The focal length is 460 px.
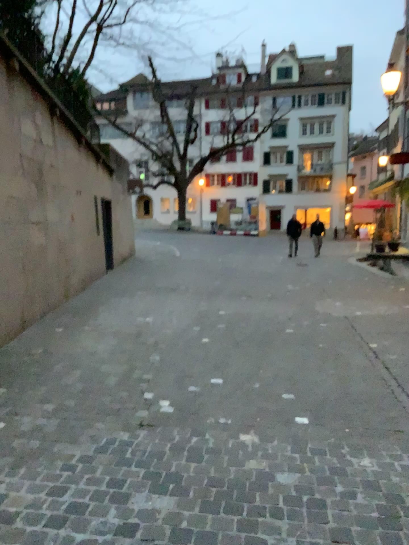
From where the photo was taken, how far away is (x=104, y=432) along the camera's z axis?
9.30 feet

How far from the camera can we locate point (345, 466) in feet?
8.30

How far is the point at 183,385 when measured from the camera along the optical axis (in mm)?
3662

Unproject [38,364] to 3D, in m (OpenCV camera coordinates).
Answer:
(-1.47, 0.87, 4.04)

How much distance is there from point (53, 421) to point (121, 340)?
1867 millimetres

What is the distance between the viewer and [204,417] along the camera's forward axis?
3.10m

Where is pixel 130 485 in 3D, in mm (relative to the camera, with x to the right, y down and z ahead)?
(-372, 1106, 2301)

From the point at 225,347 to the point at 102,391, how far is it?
162 cm

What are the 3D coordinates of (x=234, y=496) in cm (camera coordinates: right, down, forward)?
(15, 113, 224)

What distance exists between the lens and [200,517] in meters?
2.09

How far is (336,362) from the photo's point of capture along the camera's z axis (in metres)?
4.35

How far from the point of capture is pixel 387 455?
8.73 feet

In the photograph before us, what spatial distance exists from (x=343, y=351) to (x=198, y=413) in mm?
2107

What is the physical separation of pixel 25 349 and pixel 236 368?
6.79ft

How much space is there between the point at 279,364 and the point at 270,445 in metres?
1.55

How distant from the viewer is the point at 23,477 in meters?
2.34

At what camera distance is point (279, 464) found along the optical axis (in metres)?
2.53
